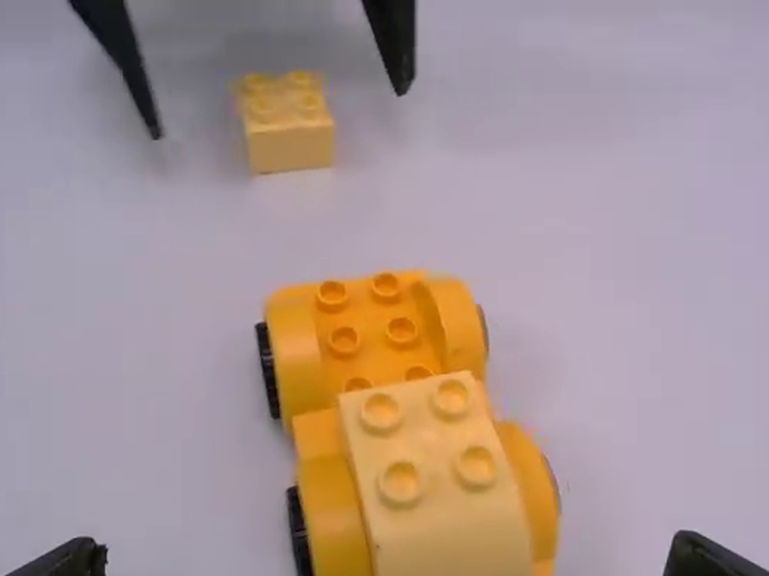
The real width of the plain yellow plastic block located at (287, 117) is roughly 33 mm.
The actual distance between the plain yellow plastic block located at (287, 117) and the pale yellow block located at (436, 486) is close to 156 mm.
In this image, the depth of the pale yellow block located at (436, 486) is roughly 115 mm.
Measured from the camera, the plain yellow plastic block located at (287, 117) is 211 mm away.
